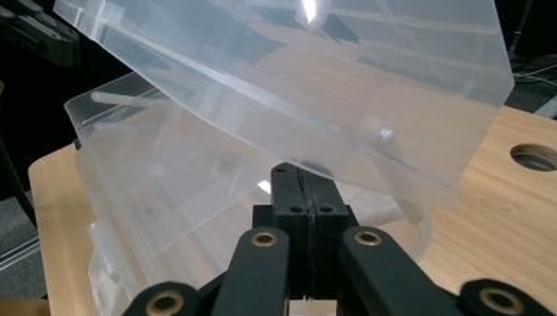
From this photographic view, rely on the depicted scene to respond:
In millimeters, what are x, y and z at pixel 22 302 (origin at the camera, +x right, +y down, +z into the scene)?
(-276, 155, 326)

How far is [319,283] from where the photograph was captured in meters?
0.081

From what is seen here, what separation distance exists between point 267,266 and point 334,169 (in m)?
0.044

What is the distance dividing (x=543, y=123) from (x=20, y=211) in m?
1.829

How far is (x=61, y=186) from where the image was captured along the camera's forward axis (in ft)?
1.538

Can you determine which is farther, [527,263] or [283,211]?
[527,263]

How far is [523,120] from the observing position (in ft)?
1.382

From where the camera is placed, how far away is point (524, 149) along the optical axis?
388mm

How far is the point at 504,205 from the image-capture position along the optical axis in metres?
0.324

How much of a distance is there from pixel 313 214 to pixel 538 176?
1.253 ft

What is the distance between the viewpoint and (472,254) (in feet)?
0.947

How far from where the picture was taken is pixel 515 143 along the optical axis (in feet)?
1.281

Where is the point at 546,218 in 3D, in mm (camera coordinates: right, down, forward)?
(259, 59, 306)

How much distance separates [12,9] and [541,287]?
1.616ft

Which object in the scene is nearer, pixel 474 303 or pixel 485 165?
pixel 474 303

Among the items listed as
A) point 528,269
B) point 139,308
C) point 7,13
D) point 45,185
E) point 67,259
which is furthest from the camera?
point 45,185

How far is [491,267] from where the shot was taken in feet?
0.908
